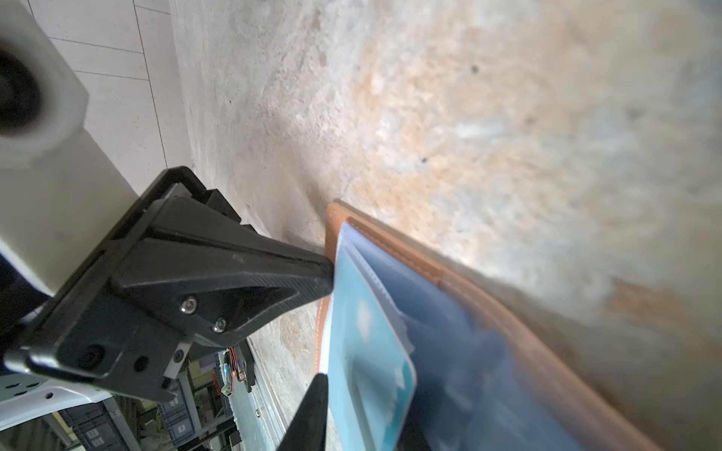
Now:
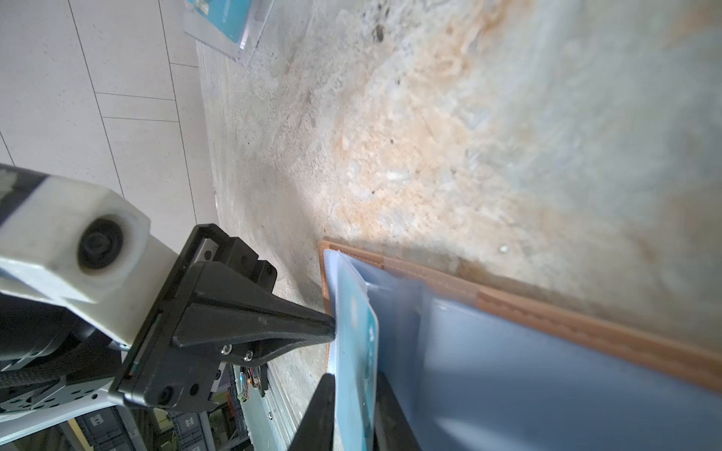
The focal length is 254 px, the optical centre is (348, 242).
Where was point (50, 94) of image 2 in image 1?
out of view
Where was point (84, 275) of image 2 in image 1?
out of view
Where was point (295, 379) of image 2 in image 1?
[287, 383]
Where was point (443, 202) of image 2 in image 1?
[591, 175]
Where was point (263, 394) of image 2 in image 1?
[249, 389]
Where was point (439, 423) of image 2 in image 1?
out of view
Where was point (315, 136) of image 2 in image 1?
[325, 80]
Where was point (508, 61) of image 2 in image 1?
out of view
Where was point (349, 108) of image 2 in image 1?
[389, 24]
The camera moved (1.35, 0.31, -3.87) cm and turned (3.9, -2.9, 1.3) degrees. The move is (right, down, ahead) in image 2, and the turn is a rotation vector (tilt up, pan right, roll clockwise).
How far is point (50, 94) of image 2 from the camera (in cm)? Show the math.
In image 1: out of view, so can't triangulate
Estimated depth ≈ 43.2 cm
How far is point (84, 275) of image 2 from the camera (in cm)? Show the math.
In image 1: out of view, so can't triangulate
Estimated depth ≈ 9.2 cm
